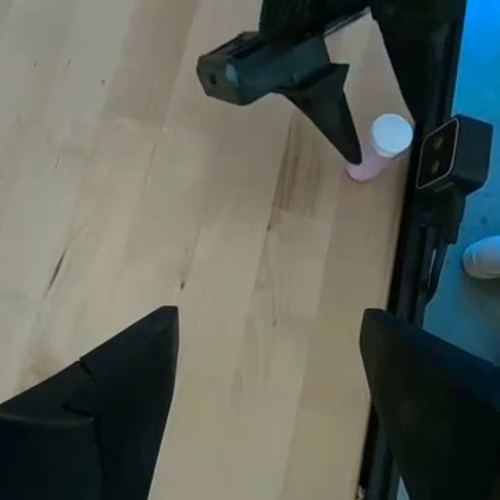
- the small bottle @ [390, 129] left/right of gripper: Right.
